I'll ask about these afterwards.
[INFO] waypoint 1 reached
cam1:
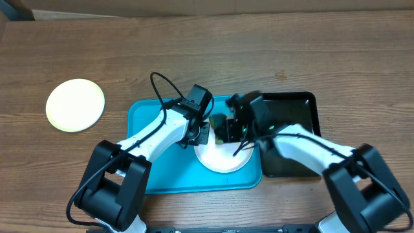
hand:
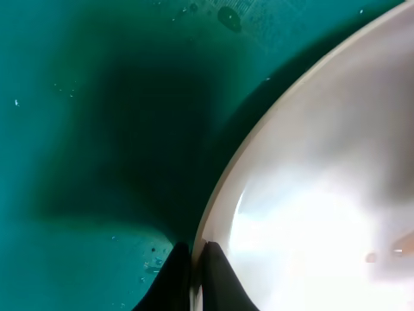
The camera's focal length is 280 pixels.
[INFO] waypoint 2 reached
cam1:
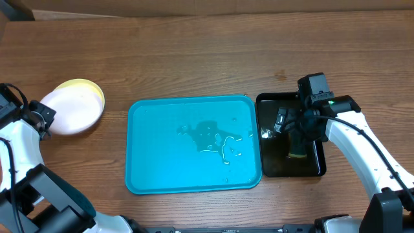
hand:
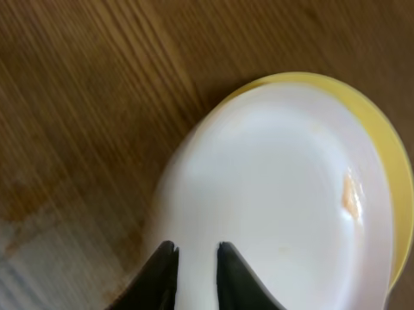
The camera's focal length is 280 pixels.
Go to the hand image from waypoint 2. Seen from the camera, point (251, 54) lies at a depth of 23.1 centimeters.
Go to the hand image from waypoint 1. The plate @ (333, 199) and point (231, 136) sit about 4.3 centimeters from each other.
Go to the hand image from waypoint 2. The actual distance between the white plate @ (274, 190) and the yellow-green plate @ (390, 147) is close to 10.0 centimeters.
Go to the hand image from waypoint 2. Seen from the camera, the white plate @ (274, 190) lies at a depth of 21.4 centimeters.
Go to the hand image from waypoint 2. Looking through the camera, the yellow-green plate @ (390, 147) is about 22.5 centimeters away.
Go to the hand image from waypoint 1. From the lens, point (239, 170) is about 8.9 centimeters away.
